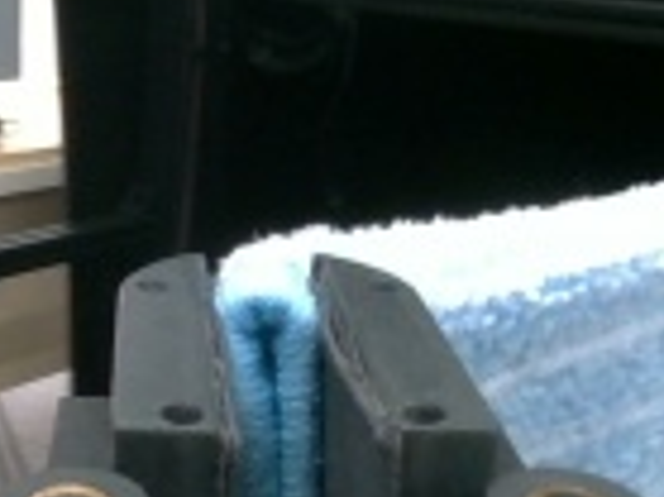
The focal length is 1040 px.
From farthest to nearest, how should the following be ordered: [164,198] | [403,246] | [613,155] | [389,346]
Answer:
1. [164,198]
2. [613,155]
3. [403,246]
4. [389,346]

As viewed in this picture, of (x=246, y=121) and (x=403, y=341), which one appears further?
(x=246, y=121)

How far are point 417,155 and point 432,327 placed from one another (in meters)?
1.27

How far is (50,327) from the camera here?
1.71m

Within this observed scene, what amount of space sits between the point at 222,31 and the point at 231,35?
0.069 ft

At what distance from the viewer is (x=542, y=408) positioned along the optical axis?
155 millimetres

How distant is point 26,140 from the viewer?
1.62 m

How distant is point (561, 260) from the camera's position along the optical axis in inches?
6.23

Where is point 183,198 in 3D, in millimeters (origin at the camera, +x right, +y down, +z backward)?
(-197, -66, -1356)

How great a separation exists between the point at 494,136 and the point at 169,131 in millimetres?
405

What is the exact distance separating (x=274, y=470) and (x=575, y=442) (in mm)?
85

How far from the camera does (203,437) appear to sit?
7.9cm

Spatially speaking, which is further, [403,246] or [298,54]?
[298,54]

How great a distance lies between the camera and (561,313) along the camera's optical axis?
155mm

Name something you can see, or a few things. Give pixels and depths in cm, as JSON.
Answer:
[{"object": "blue towel", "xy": [580, 360], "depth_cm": 16.4}]

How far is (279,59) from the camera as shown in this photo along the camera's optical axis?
138.8 centimetres

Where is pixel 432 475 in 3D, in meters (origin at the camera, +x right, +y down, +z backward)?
(0.007, 0.017, -0.079)

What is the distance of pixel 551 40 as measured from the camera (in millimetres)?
1207
